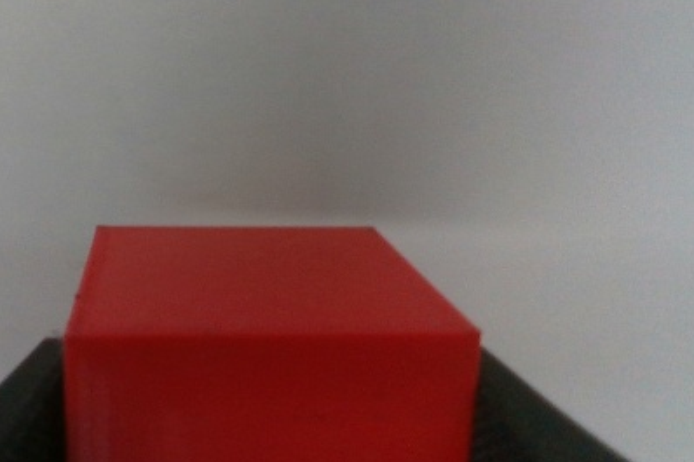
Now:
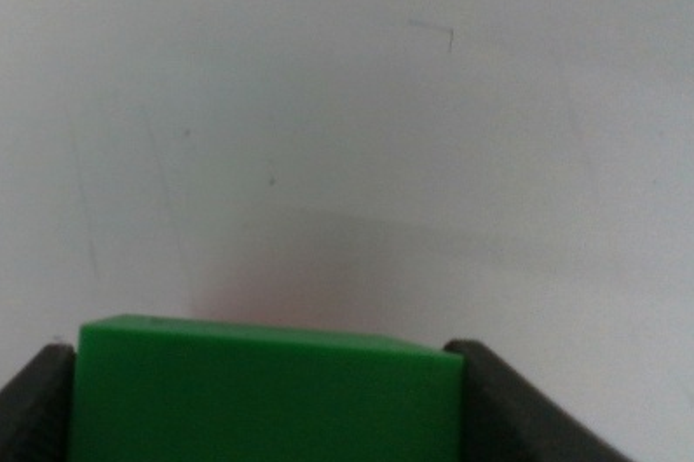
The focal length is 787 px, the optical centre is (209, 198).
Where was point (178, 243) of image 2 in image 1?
[103, 52]
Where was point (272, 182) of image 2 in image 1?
out of view
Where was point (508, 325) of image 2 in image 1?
[544, 89]
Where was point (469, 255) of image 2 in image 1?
[490, 4]
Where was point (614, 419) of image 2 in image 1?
[683, 185]
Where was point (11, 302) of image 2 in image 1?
out of view
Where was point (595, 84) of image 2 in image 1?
out of view
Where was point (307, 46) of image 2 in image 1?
out of view
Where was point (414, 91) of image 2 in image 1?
out of view
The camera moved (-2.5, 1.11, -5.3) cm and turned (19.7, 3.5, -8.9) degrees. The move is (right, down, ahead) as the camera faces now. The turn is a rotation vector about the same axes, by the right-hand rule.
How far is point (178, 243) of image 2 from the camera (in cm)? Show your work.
Same point in image 1: (103, 52)
Lens distortion: small
With the camera's turn undone = (103, 52) rotated by (-19.7, -3.5, 8.9) degrees = (57, 306)
Disparity in x = 57 - 178 = -121 px
Pixels from centre = 57 - 209 = -152 px
Depth = (focal length × move right - pixels from centre × move ahead) / disparity = (787 × (-2.5) - (-152) × (-5.3)) / (-121) = (-1967.5 - 805.6) / (-121) = -2773.1 / (-121) = 22.9 cm
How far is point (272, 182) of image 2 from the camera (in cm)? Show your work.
Same point in image 1: out of view, so can't triangulate
Depth ≈ 23.1 cm
